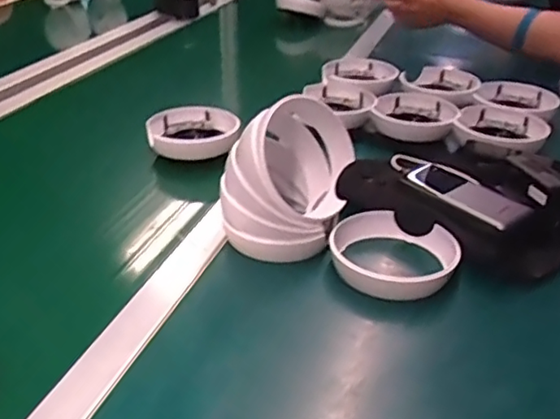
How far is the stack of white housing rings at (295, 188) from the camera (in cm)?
58.1
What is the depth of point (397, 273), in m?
0.545
